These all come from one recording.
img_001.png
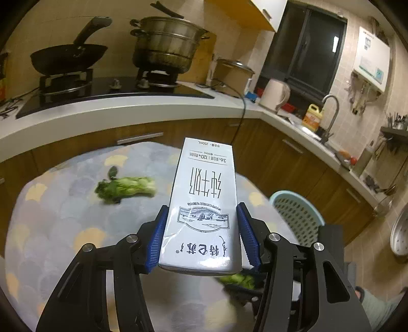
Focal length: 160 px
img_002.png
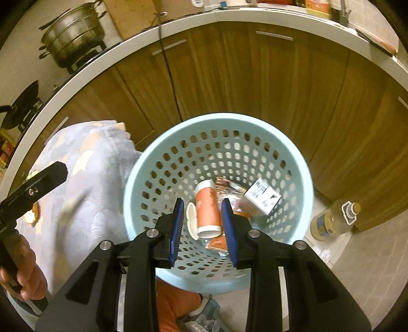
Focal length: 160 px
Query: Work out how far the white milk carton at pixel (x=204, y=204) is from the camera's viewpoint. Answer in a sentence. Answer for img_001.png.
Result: Along the camera's viewing axis, the white milk carton at pixel (x=204, y=204) is 11.3 centimeters out.
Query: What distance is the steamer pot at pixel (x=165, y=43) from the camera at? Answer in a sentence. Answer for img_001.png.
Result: The estimated depth of the steamer pot at pixel (x=165, y=43) from the camera is 44.2 centimeters.
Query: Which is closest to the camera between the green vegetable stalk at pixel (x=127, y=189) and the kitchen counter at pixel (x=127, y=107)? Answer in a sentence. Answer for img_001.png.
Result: Of the green vegetable stalk at pixel (x=127, y=189) and the kitchen counter at pixel (x=127, y=107), the shallower in depth is the green vegetable stalk.
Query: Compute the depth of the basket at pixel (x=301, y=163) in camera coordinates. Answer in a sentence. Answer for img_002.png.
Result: Relative to the camera, the basket at pixel (x=301, y=163) sits at a depth of 17.7 centimeters.
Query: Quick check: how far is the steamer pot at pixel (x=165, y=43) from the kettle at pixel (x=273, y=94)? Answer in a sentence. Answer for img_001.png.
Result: Going straight from the steamer pot at pixel (x=165, y=43) to the kettle at pixel (x=273, y=94) covers 77.7 centimeters.
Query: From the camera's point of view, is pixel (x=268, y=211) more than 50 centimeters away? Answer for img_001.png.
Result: No.
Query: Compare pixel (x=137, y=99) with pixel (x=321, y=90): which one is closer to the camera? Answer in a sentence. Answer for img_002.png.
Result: Comparing how far pixel (x=137, y=99) and pixel (x=321, y=90) are from the camera, the nearer is pixel (x=321, y=90).
